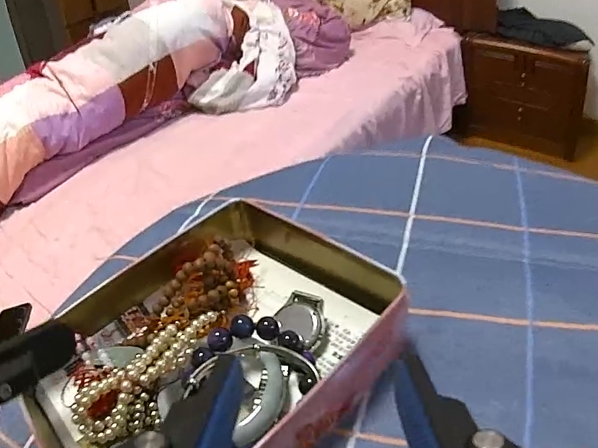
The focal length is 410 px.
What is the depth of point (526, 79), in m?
1.342
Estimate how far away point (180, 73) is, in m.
0.919
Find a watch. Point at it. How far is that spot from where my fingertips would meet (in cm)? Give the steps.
Where the fingertips would meet: pixel (314, 373), depth ≈ 12.9 cm
Watch: pixel (300, 315), depth ≈ 24.0 cm
Ahead = object depth − fingertip depth = 24.0 − 12.9 = 11.1 cm
Right of the fingertips ≈ -0.8 cm
Down from the fingertips ≈ -0.5 cm
Total distance = √(ahead² + right² + down²) = √(11.1² + (-0.8)² + (-0.5)²) = 11.1 cm
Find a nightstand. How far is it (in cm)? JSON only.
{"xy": [525, 90], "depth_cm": 137.3}
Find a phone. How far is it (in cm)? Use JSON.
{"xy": [12, 321], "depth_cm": 48.6}
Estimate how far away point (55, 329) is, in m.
0.124
